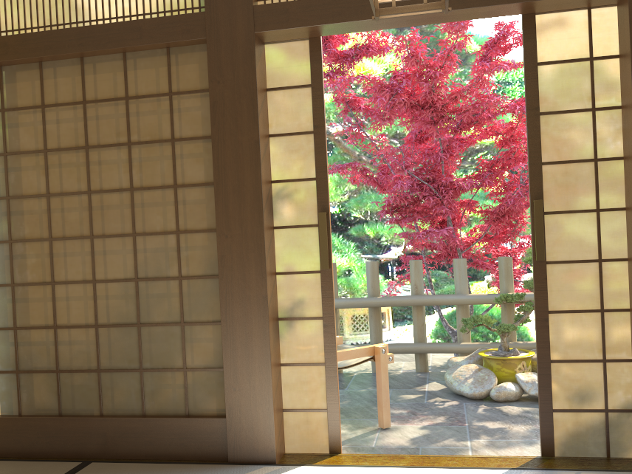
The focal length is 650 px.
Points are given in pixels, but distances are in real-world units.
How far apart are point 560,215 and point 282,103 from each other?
1.56m

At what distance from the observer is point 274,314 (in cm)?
348

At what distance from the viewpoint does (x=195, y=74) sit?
354cm

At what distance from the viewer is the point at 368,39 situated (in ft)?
21.7

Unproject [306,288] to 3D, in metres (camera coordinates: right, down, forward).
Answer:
(-0.05, 0.28, 3.54)

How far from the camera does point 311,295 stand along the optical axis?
3.53 meters

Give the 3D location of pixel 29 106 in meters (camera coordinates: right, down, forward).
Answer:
(-1.62, -0.74, 3.72)

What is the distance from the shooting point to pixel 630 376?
3230 millimetres

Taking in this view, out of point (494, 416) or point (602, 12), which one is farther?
point (494, 416)

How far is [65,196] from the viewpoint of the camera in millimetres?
3686

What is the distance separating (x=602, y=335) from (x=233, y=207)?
1.97 m

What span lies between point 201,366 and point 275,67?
65.7 inches

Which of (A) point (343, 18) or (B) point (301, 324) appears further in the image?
(B) point (301, 324)

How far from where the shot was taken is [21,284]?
147 inches

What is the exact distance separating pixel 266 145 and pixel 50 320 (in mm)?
1585

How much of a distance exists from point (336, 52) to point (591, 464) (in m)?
4.75

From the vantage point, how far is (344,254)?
9543mm

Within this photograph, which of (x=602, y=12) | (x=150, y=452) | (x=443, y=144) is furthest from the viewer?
(x=443, y=144)

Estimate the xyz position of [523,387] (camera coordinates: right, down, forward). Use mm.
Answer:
(1512, 1103, 4758)

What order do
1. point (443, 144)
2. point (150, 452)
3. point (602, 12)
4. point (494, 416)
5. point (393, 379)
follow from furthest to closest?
1. point (443, 144)
2. point (393, 379)
3. point (494, 416)
4. point (150, 452)
5. point (602, 12)

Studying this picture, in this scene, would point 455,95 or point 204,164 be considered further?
point 455,95

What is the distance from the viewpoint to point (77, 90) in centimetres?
367

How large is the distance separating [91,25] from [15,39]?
456 millimetres
